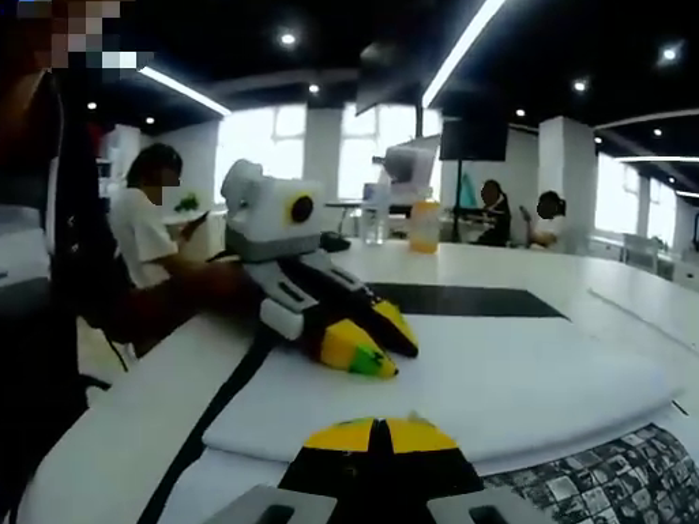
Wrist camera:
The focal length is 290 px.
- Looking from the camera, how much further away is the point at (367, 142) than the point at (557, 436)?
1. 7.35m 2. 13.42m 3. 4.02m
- 3
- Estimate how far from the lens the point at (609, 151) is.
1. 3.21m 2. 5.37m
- 1
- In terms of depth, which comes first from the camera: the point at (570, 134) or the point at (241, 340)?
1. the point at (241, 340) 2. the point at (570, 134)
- 1
